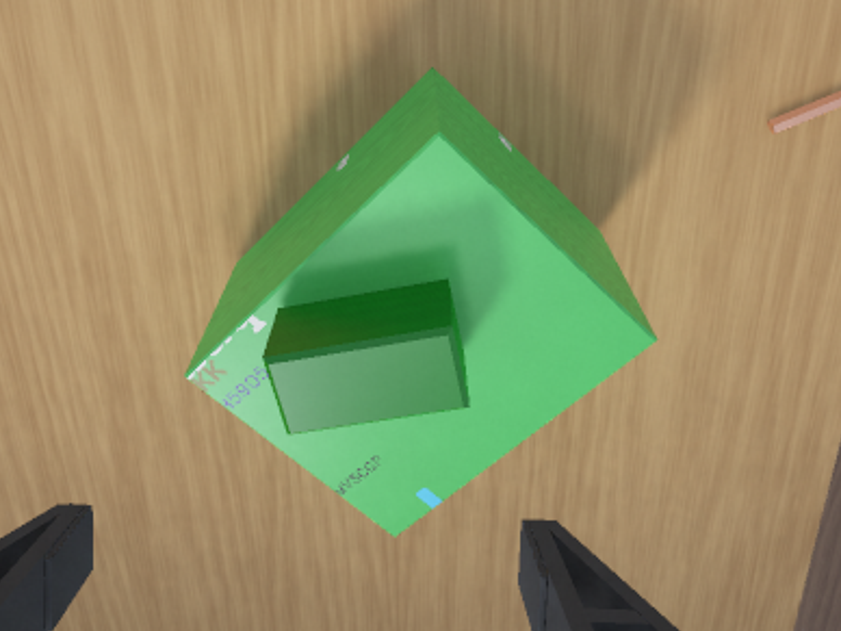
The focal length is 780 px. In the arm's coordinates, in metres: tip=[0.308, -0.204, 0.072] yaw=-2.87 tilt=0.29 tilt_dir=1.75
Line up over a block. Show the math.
Block: at (367, 358)
Spot straight below the gripper: (354, 243)
Error right in the picture ≈ 0.005 m
Error up in the picture ≈ -0.018 m
Picture right, in the arm's axes = (cos(yaw), sin(yaw)) = (cos(-2.87), sin(-2.87)) = (-0.963, -0.268)
Picture up, in the arm's axes = (-sin(yaw), cos(yaw)) = (0.268, -0.963)
Move = error right * picture right + error up * picture up = 0.005 * (-0.963, -0.268) + (-0.018) * (0.268, -0.963) = (-0.010, 0.016) m
Target = tip + move = (0.308, -0.204) + (-0.010, 0.016) = (0.298, -0.188) m
Distance to move = sqrt((-0.010)^2 + 0.016^2) = 0.019 m
Lined up before the move (within 0.02 m)? 0.019 < 0.02, so yes
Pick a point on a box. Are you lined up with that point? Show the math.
Box: at (423, 230)
Spot straight below the gripper: (354, 243)
Error right in the picture ≈ 0.019 m
Error up in the picture ≈ 0.005 m
Picture right, in the arm's axes = (cos(yaw), sin(yaw)) = (cos(-2.87), sin(-2.87)) = (-0.963, -0.268)
Picture up, in the arm's axes = (-sin(yaw), cos(yaw)) = (0.268, -0.963)
Move = error right * picture right + error up * picture up = 0.019 * (-0.963, -0.268) + 0.005 * (0.268, -0.963) = (-0.017, -0.010) m
Target = tip + move = (0.308, -0.204) + (-0.017, -0.010) = (0.291, -0.214) m
Distance to move = sqrt((-0.017)^2 + (-0.010)^2) = 0.01972 m
Lined up (within 0.02 m)? 0.01972 < 0.02, so yes
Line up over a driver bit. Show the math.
Driver bit: at (833, 100)
Spot straight below the gripper: (354, 243)
Error right in the picture ≈ 0.156 m
Error up in the picture ≈ 0.026 m
Picture right, in the arm's axes = (cos(yaw), sin(yaw)) = (cos(-2.87), sin(-2.87)) = (-0.963, -0.268)
Picture up, in the arm's axes = (-sin(yaw), cos(yaw)) = (0.268, -0.963)
Move = error right * picture right + error up * picture up = 0.156 * (-0.963, -0.268) + 0.026 * (0.268, -0.963) = (-0.143, -0.067) m
Target = tip + move = (0.308, -0.204) + (-0.143, -0.067) = (0.165, -0.271) m
Distance to move = sqrt((-0.143)^2 + (-0.067)^2) = 0.158 m
Lined up before the move (within 0.02 m)? 0.158 >= 0.02, so no
